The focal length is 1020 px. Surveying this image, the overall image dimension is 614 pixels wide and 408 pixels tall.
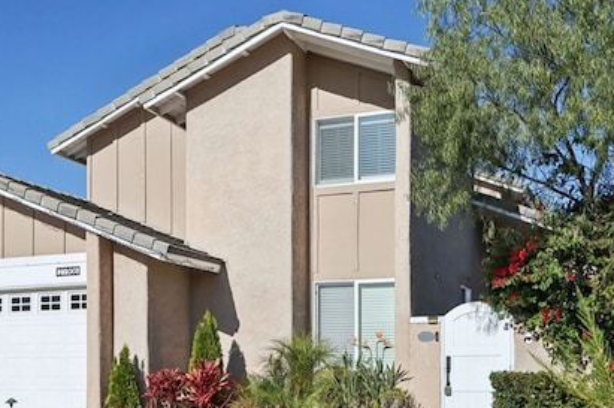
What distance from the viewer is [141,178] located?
21.2 metres

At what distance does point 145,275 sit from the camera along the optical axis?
18527 millimetres

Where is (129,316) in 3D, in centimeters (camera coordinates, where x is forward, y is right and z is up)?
(1871, -330, -208)

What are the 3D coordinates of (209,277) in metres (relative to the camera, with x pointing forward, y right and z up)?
(19.60, -1.88, -1.42)

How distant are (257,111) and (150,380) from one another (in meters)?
5.44

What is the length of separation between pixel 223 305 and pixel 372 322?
9.49 ft

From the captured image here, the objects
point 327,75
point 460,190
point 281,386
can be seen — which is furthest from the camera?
point 327,75

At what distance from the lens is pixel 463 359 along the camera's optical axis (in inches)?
677

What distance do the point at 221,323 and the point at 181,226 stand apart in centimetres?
238

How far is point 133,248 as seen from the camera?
1834 cm

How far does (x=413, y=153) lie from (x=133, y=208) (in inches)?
243

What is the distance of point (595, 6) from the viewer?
1542cm

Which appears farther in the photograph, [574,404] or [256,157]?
[256,157]

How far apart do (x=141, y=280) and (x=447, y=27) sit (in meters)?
7.08

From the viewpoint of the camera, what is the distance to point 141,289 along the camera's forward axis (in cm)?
1856

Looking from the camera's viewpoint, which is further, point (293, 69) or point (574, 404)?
point (293, 69)

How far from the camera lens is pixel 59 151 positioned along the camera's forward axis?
2186 cm

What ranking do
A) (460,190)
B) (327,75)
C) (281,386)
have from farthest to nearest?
(327,75)
(460,190)
(281,386)

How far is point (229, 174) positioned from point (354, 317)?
3.64 m

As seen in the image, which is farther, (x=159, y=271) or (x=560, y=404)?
(x=159, y=271)

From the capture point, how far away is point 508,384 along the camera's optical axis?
14.8 meters

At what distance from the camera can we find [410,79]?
18.2 m

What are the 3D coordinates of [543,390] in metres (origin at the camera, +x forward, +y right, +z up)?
(14.58, 3.35, -2.66)
